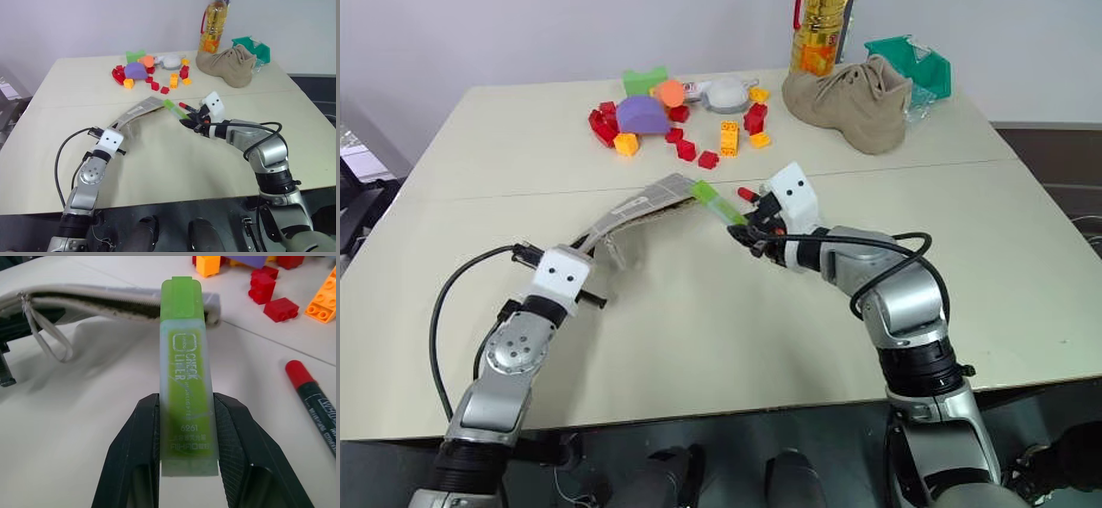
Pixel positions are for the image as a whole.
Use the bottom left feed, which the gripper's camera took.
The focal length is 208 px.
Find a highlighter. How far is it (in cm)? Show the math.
Location: (185, 376)
Edges: (160, 376), (211, 376)
Size in the image = 211 - 160 = 51 px
Real size ~ 2.2 cm
Depth = focal length * real size / size in the image = 208 * 2.2 / 51 = 9.0 cm
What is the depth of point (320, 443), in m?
0.166
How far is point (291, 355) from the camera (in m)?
0.233
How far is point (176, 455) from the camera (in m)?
0.080
